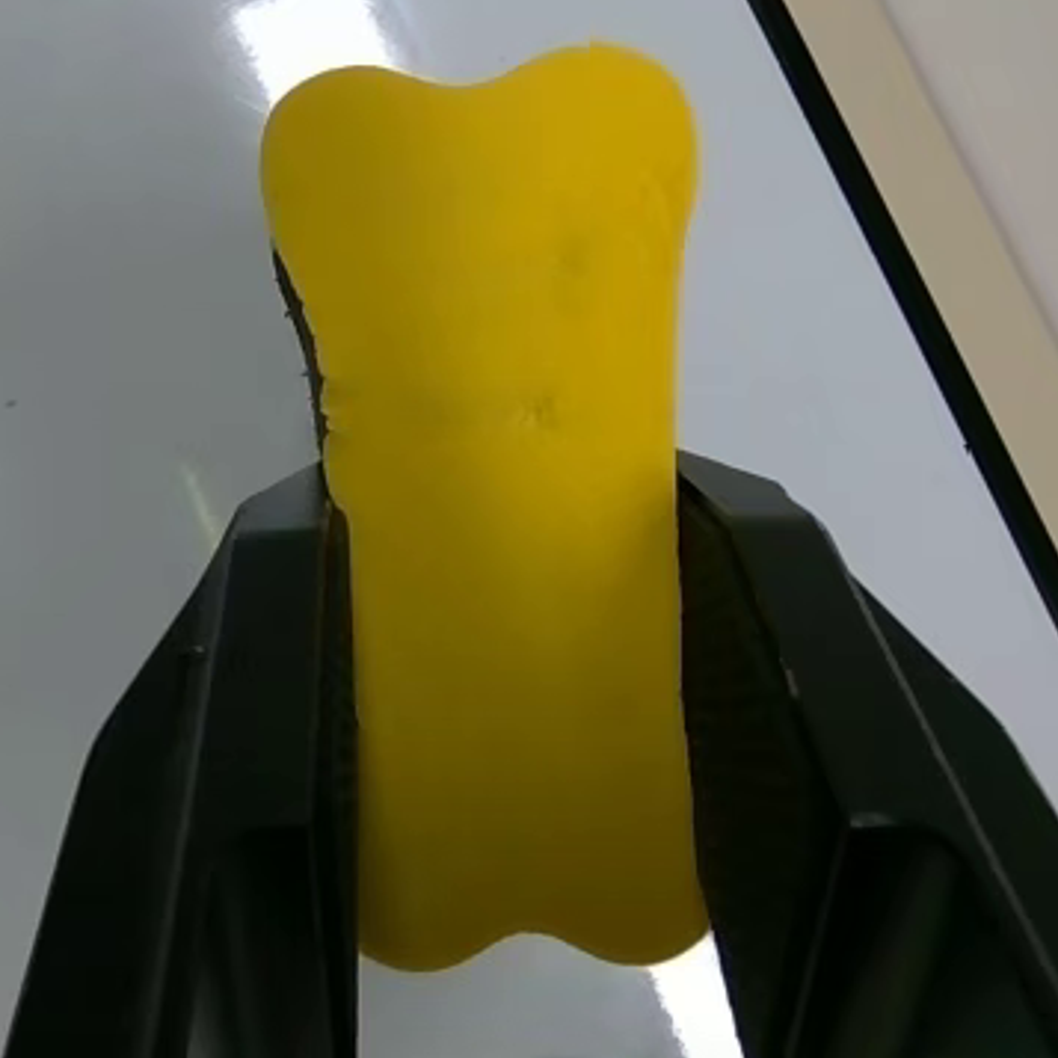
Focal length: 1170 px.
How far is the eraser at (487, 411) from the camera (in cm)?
8.9
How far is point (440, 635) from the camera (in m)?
0.086
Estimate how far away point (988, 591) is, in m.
0.139
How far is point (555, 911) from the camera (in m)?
0.085
